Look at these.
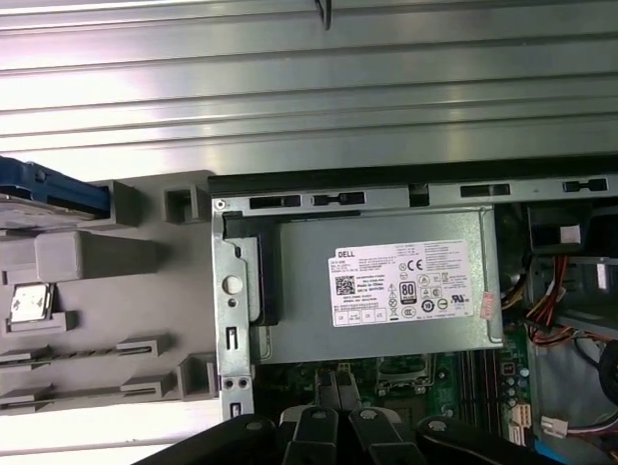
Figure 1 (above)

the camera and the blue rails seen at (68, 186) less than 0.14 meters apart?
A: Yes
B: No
B: No
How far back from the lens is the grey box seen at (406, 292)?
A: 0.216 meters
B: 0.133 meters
A: 0.216 meters
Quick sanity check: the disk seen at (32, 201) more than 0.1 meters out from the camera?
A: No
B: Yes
B: Yes
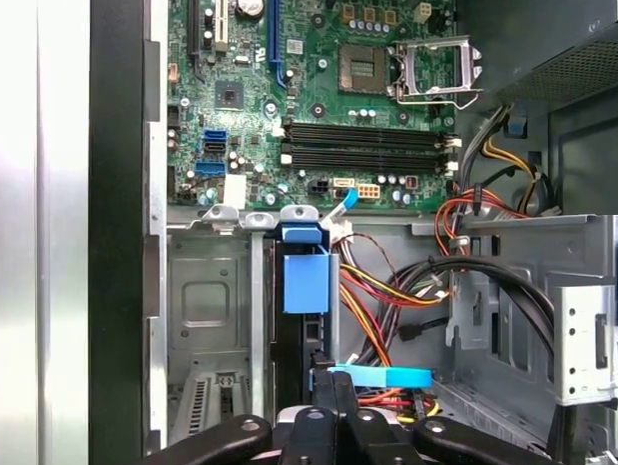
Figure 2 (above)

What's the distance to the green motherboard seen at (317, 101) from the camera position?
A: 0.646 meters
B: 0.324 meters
B: 0.324 meters
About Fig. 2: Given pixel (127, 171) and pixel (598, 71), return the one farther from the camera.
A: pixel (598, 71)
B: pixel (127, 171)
A: pixel (598, 71)
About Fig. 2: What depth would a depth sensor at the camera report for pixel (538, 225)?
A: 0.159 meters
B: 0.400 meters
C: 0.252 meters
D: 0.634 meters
C: 0.252 meters
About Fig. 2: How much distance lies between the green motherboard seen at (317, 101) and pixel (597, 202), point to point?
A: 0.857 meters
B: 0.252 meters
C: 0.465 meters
B: 0.252 meters
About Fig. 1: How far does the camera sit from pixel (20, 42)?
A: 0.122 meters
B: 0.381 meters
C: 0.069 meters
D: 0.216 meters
B: 0.381 meters
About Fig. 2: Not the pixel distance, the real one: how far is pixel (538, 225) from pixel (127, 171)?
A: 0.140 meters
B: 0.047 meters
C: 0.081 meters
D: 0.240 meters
D: 0.240 meters
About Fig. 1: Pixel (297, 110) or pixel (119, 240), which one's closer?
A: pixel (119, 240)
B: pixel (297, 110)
A: pixel (119, 240)
